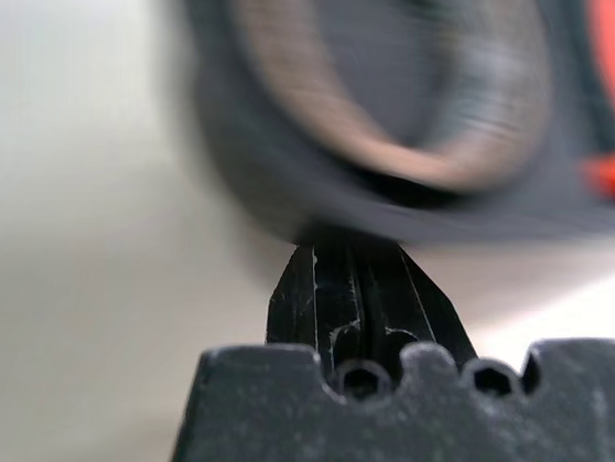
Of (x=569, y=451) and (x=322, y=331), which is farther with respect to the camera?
(x=322, y=331)

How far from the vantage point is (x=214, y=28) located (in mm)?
85

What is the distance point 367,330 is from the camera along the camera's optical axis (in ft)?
0.231

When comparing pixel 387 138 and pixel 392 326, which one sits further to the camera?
pixel 387 138

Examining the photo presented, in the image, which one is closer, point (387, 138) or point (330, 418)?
point (330, 418)

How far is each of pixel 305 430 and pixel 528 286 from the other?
87 mm

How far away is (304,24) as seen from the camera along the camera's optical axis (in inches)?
3.50

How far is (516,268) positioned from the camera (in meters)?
0.110

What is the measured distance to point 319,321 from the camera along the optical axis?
6.5 centimetres

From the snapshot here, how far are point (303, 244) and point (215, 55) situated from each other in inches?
1.66

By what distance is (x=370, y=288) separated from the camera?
0.246 ft

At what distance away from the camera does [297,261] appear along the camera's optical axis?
86 millimetres

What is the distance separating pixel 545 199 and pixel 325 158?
5.6cm

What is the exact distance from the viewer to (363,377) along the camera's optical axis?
5.7 cm

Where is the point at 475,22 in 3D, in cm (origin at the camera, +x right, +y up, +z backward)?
(4.1, 5.0, -10.3)

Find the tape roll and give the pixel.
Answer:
(407, 78)

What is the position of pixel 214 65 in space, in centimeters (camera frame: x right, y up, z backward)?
(-1.9, 3.3, -8.7)

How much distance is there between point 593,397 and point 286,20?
8.0cm
